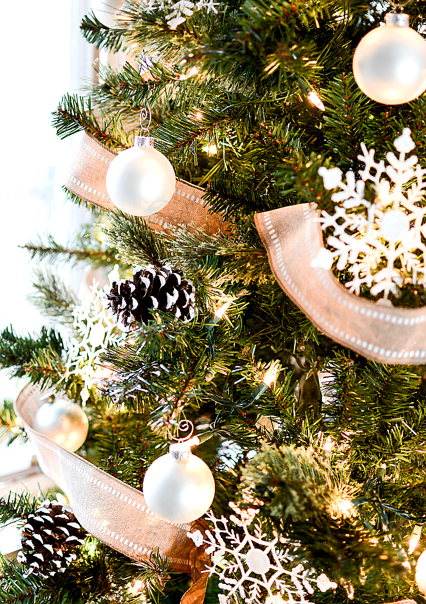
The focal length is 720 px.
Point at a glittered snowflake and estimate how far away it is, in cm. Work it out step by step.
Location: (90, 338)
Edge pixels: (83, 402), (111, 272)
Apparent span = √((111 - 83)² + (402 - 272)²) = 133 px
True span ≈ 13.6 cm
Depth = focal length · true span / apparent span = 720 · 13.6 / 133 = 73.6 cm
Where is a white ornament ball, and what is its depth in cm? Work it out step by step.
Location: (179, 488)
Edge pixels: (147, 470), (210, 505)
Apparent span = √((210 - 147)² + (505 - 470)²) = 72 px
True span ≈ 5.9 cm
Depth = focal length · true span / apparent span = 720 · 5.9 / 72 = 59.0 cm
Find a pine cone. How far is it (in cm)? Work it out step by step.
Location: (150, 295)
Edge pixels: (105, 302), (195, 290)
Apparent span = √((195 - 105)² + (302 - 290)²) = 91 px
True span ≈ 8.4 cm
Depth = focal length · true span / apparent span = 720 · 8.4 / 91 = 66.5 cm
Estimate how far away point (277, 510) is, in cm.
51.6
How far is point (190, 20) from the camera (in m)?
0.58
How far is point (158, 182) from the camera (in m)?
0.60
